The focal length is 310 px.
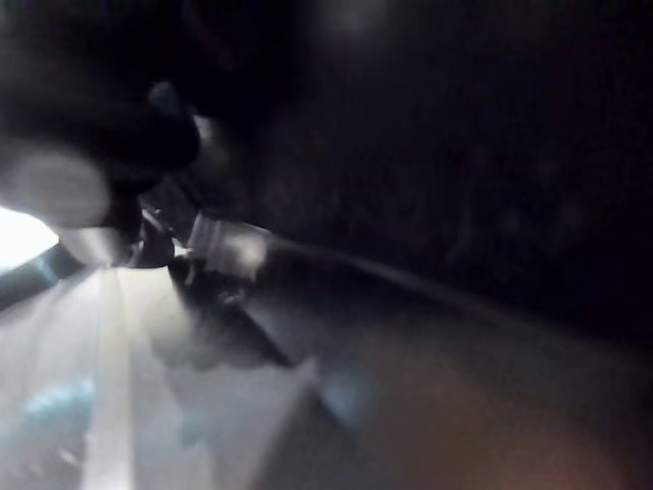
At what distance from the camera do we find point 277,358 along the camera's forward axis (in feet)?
0.22

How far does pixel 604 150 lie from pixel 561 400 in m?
0.03

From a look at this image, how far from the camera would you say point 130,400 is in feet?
0.23

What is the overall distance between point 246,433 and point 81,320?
74 mm

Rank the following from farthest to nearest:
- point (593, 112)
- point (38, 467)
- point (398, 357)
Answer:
point (38, 467)
point (398, 357)
point (593, 112)

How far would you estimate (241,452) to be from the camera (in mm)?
65

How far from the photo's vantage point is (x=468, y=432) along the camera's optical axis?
0.122 feet

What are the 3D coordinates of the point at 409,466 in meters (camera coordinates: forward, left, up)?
(0.041, -0.012, -0.028)

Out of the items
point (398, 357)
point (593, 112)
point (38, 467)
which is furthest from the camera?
point (38, 467)

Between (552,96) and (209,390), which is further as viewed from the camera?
(209,390)

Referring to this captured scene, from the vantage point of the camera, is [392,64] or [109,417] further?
[109,417]

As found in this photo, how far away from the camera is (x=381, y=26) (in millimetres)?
37

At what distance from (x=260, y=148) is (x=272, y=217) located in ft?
0.07

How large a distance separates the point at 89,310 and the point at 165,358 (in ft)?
0.14

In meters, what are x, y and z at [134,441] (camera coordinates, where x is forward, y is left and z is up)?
(0.064, 0.038, -0.038)

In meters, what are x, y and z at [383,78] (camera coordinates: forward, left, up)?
(0.039, -0.008, 0.023)

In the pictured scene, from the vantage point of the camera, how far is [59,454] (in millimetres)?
69

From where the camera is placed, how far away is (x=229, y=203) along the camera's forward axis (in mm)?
91

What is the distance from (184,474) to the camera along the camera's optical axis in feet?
0.20

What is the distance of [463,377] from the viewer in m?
0.04

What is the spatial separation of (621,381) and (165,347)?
89 millimetres

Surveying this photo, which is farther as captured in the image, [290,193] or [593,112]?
[290,193]

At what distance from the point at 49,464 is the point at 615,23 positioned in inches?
4.57
